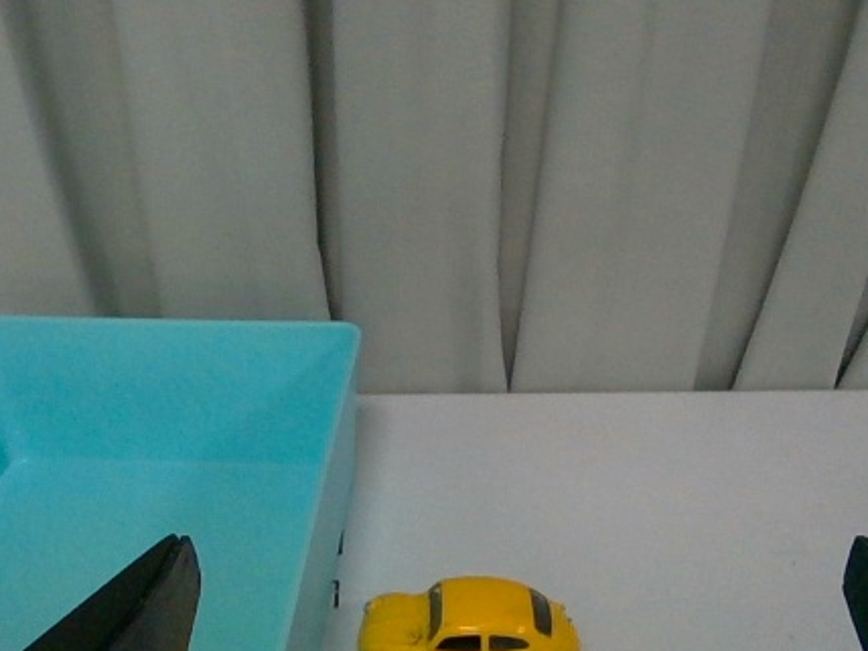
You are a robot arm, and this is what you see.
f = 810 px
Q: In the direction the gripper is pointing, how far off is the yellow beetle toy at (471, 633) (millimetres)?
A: 171 mm
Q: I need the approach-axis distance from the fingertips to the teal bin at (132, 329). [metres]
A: 0.330 m
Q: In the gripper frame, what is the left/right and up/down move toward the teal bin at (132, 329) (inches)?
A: left: 7.1 in, then down: 5.5 in
